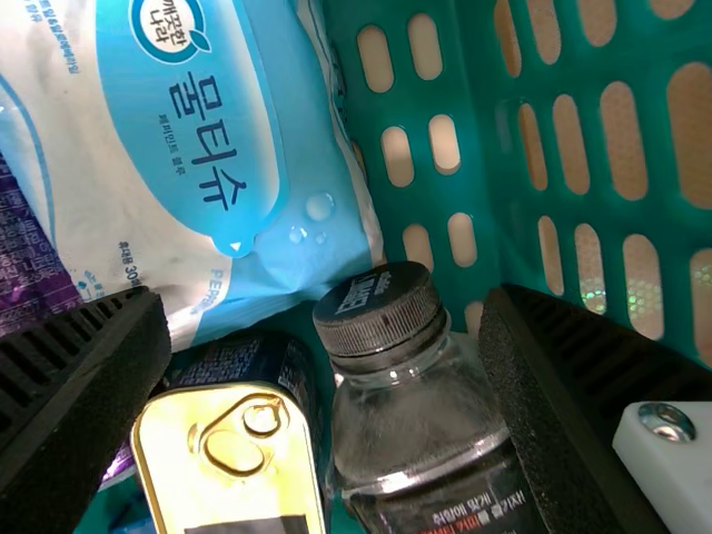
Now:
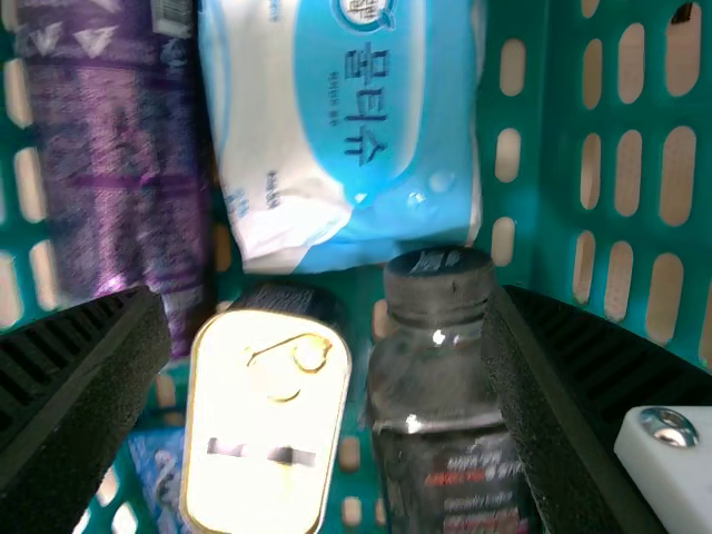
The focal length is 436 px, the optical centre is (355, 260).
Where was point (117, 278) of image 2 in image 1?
out of view
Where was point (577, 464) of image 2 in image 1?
on the gripper
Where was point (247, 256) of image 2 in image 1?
hidden
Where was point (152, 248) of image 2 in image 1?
hidden
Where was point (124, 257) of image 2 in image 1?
out of view
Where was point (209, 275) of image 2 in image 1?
hidden
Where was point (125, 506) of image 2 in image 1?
out of view
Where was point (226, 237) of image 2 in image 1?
hidden
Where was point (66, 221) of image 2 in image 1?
out of view
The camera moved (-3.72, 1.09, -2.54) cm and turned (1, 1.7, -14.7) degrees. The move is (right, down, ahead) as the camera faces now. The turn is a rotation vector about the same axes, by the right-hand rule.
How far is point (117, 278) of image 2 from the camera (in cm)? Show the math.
Same point in image 1: out of view, so can't triangulate
Depth ≈ 14.5 cm
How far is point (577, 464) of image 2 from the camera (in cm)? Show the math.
Same point in image 1: it moves with the camera, so can't triangulate
Depth ≈ 6.6 cm
